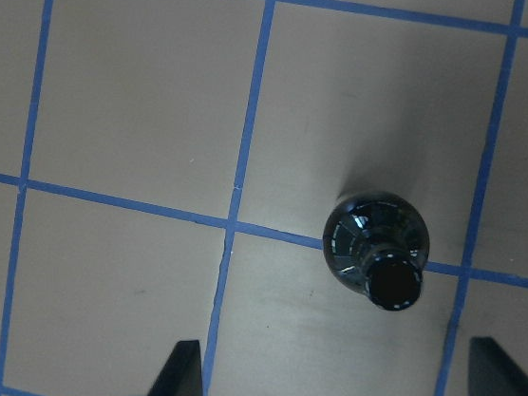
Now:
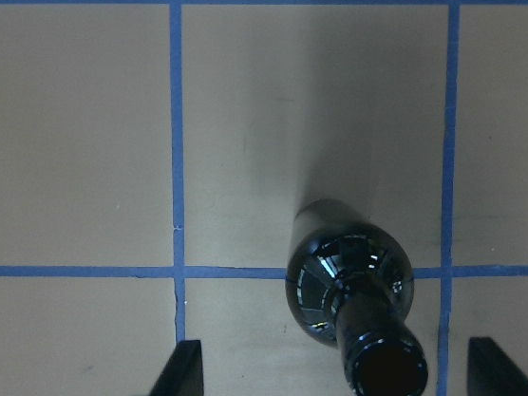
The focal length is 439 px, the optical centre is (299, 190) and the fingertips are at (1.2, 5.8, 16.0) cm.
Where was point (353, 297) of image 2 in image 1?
[377, 245]
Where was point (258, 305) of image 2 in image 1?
[292, 267]
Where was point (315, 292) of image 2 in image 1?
[346, 241]
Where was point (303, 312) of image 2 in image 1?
[335, 259]
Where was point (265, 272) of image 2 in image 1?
[303, 239]
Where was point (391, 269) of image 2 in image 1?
[412, 237]
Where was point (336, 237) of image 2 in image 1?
[371, 201]
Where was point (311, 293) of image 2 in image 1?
[344, 244]
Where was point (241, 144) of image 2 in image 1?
[304, 127]
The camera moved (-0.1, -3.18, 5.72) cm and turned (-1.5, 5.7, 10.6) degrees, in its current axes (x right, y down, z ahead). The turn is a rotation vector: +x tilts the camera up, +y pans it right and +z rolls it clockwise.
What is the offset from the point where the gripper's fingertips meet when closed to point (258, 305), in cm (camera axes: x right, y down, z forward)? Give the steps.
Match in image 1: (292, 267)
Lens distortion: small
Corrected for the turn = (292, 267) rotated by (1.5, -5.7, -10.6) degrees = (262, 260)
Parallax in y = 260 - 305 = -45 px
Pixels from centre = 260 - 190 = 70 px
Depth = (focal length · move down - pixels from centre · move ahead) / parallax = (439 · (-3.18) - 70 · 5.72) / (-45) = (-1396.02 - 400.4) / (-45) = -1796.42 / (-45) = 39.9 cm
Right of the camera = (x - centre x) · depth / focal length = (258 - 299) · 39.9 / 439 = -3.7 cm
Down from the camera = (y - centre y) · depth / focal length = (305 - 190) · 39.9 / 439 = 10.5 cm
From the fingertips = (right, down, depth) - fingertips = (-3.7, 10.5, 39.9) - (1.2, 5.8, 16.0) = (-4.9, 4.7, 23.9) cm
Would closing now pinch that exact spot? no
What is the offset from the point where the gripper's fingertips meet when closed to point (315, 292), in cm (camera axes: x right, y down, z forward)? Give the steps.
Match in image 1: (346, 241)
Lens distortion: small
Corrected for the turn = (346, 241) rotated by (1.5, -5.7, -10.6) degrees = (310, 224)
Parallax in y = 224 - 292 = -68 px
Pixels from centre = 224 - 190 = 34 px
Depth = (focal length · move down - pixels from centre · move ahead) / parallax = (439 · (-3.18) - 34 · 5.72) / (-68) = (-1396.02 - 194.48) / (-68) = -1590.5 / (-68) = 23.4 cm
Right of the camera = (x - centre x) · depth / focal length = (315 - 299) · 23.4 / 439 = 0.9 cm
Down from the camera = (y - centre y) · depth / focal length = (292 - 190) · 23.4 / 439 = 5.4 cm
From the fingertips = (right, down, depth) - fingertips = (0.9, 5.4, 23.4) - (1.2, 5.8, 16.0) = (-0.3, -0.4, 7.4) cm
Would closing now pinch that exact spot? no
